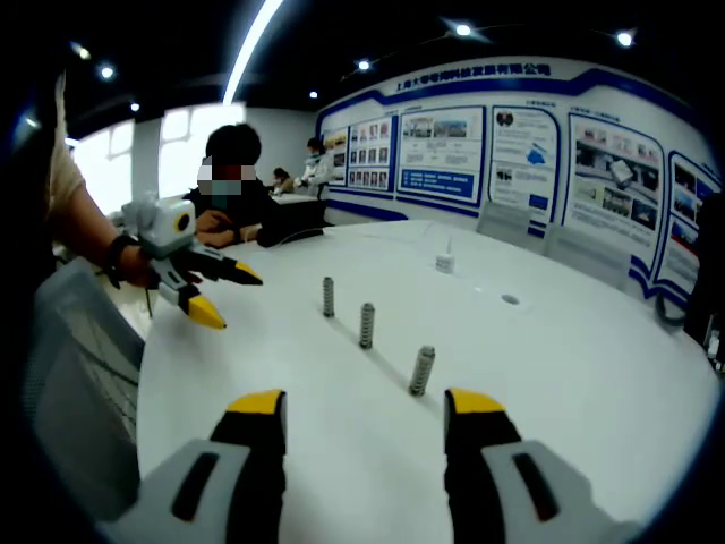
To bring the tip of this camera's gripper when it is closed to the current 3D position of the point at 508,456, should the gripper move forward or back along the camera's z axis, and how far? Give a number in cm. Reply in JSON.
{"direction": "back", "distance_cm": 8.3}

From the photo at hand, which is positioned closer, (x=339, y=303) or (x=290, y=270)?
(x=339, y=303)

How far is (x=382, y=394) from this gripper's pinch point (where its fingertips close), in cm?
10.1

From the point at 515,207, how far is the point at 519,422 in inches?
76.58

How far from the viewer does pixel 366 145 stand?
123.48 inches

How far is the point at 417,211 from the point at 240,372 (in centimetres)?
280.2

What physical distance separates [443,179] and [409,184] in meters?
0.519

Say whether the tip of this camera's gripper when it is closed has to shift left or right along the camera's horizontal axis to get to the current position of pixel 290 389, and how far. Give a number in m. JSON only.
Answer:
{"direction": "left", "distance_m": 0.079}

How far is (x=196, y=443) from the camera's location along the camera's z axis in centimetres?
5.0

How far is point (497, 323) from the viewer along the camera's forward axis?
33.2 cm

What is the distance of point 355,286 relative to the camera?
432mm

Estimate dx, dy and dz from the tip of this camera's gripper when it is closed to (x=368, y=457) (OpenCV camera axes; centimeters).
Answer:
(-0.2, 7.7, 2.4)

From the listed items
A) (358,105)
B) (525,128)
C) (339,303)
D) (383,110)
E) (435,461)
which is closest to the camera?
(435,461)

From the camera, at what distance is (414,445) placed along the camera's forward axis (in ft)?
0.521

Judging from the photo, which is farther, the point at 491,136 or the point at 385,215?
the point at 385,215

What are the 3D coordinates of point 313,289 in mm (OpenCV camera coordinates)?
(-93, 16, 409)

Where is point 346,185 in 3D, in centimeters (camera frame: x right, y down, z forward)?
(-34.7, -162.6, 383.4)

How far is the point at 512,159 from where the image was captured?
162.4 centimetres

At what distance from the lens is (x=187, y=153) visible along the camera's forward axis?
2937mm

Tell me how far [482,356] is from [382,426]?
0.161m

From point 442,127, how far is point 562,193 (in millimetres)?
1427

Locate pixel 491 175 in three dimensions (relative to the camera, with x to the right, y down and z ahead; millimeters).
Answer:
(1170, -990, 1859)

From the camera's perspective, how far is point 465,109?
1.802m

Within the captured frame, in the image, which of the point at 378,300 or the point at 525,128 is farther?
the point at 525,128

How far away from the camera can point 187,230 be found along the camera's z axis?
0.239 m

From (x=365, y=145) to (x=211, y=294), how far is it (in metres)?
3.480

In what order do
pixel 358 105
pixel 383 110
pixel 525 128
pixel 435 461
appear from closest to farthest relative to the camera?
pixel 435 461
pixel 525 128
pixel 383 110
pixel 358 105
